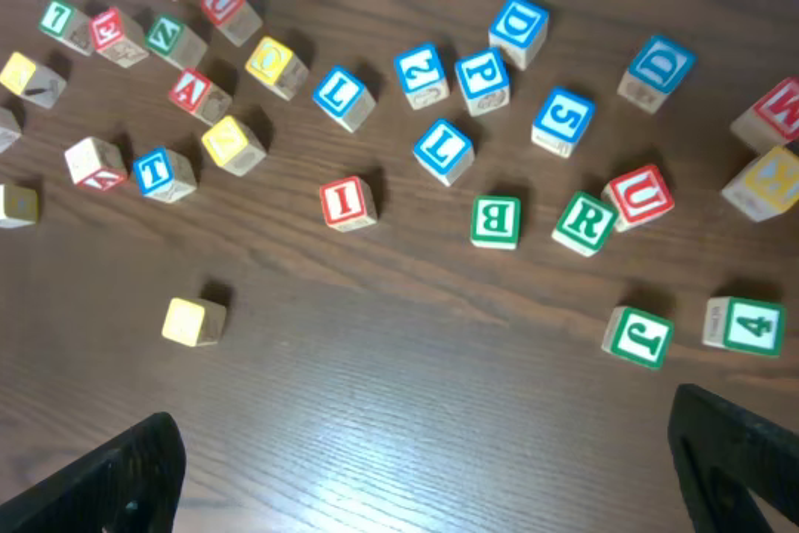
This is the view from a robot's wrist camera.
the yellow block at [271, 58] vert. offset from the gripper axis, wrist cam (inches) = 2.5 up
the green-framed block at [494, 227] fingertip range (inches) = 9.2
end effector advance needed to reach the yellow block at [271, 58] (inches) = 12.6
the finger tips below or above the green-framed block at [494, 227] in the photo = below
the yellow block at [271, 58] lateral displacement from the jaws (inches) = 4.2 to the left
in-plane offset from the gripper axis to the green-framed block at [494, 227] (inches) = 2.1 to the right and 1.5 down
